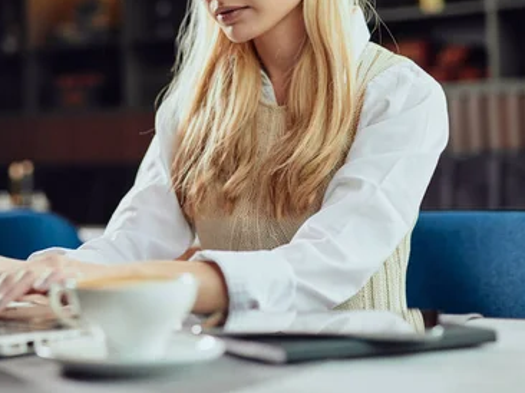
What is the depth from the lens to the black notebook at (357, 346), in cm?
88.0
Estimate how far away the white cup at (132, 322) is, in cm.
82.8
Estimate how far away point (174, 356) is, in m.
0.845
